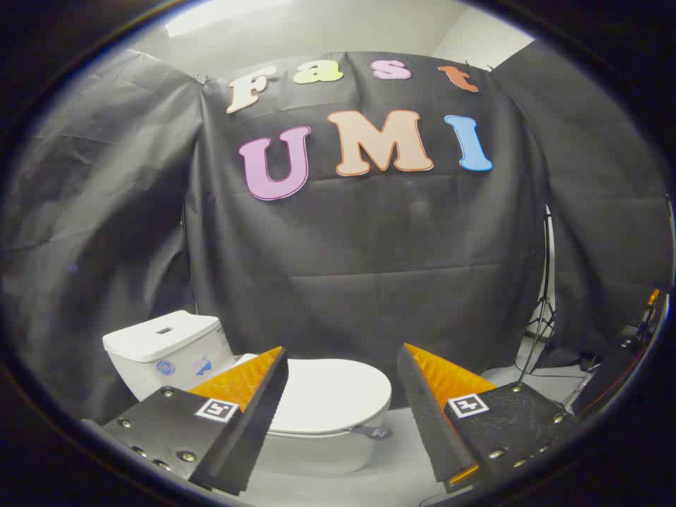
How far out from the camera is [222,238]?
0.84 metres

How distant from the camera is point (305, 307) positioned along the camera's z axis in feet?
2.66

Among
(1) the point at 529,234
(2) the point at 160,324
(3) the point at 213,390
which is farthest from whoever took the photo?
(1) the point at 529,234

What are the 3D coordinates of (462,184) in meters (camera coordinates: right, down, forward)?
(0.459, -0.299, 0.737)

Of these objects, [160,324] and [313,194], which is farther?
[313,194]

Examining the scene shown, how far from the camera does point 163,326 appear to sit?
0.44 m

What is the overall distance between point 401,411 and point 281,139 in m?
1.32

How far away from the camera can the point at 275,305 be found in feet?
2.71

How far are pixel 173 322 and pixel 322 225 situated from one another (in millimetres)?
599

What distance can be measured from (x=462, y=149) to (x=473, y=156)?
0.181ft

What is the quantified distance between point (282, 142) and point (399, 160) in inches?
17.86

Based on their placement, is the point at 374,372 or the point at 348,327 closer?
the point at 374,372

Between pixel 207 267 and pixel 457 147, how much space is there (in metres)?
1.13

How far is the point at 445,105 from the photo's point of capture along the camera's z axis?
2.338 feet

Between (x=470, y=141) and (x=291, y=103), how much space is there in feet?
2.50

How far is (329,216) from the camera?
2.608 ft

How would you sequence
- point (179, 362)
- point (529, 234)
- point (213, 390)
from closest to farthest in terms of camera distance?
point (213, 390) → point (179, 362) → point (529, 234)

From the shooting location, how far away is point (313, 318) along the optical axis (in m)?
0.81

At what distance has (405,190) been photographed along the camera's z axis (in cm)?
75.8

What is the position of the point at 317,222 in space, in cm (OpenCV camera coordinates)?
(-7.1, -12.6, 80.1)

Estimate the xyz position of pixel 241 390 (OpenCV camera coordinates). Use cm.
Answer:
(-4.6, 7.3, 8.3)

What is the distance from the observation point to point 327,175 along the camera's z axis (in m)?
0.78
